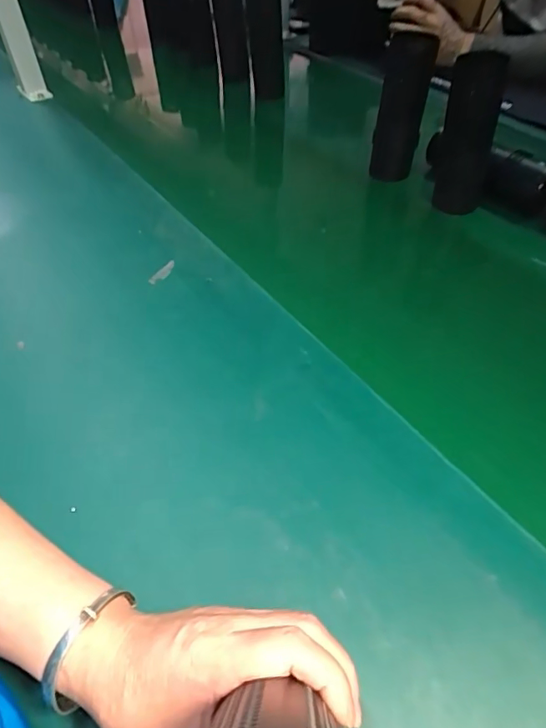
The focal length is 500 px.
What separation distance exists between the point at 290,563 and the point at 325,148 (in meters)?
1.302

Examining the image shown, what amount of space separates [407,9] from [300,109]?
538mm

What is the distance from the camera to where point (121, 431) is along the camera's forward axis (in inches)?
17.07

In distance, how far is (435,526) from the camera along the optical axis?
35.4 centimetres

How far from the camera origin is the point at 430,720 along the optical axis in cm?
27.9

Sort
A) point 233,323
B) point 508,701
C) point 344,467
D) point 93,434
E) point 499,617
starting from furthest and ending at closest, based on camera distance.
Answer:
point 233,323 → point 93,434 → point 344,467 → point 499,617 → point 508,701

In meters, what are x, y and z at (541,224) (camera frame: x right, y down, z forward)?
(0.328, -0.171, 0.621)

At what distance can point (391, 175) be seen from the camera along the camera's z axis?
704 millimetres

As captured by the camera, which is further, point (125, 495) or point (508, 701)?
point (125, 495)

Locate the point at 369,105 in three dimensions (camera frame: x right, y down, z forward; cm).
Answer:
(20.7, -55.7, 108.0)

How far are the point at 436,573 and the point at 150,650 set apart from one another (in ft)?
0.639

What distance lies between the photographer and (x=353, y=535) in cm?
34.7

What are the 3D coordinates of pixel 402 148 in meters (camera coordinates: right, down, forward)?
(0.174, -0.289, 0.675)

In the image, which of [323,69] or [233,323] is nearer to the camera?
[233,323]

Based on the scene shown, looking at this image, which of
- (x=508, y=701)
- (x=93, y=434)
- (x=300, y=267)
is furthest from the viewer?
(x=300, y=267)

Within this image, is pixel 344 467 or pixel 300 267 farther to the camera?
pixel 300 267

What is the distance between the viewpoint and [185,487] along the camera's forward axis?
38.2 centimetres

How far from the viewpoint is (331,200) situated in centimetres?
165.3

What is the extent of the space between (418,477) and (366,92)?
37.45 inches

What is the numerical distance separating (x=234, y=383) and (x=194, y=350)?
2.55 inches

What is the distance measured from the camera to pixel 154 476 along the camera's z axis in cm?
39.4

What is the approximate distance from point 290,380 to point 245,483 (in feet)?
0.348

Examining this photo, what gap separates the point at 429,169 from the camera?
0.730m
